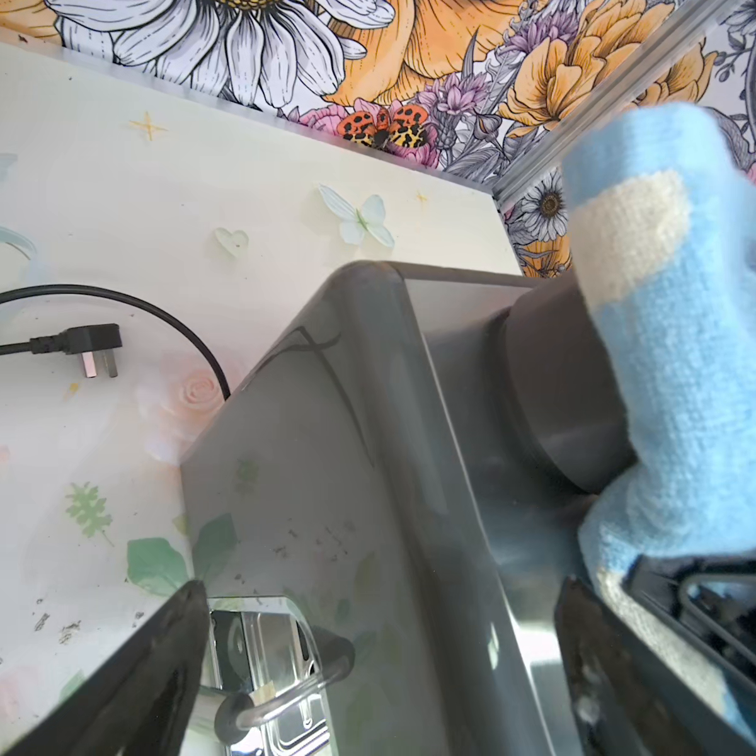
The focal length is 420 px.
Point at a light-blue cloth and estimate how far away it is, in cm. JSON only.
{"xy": [743, 395], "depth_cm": 8.8}
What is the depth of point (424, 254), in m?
0.627
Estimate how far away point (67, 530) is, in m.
0.280
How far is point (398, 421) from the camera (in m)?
0.128
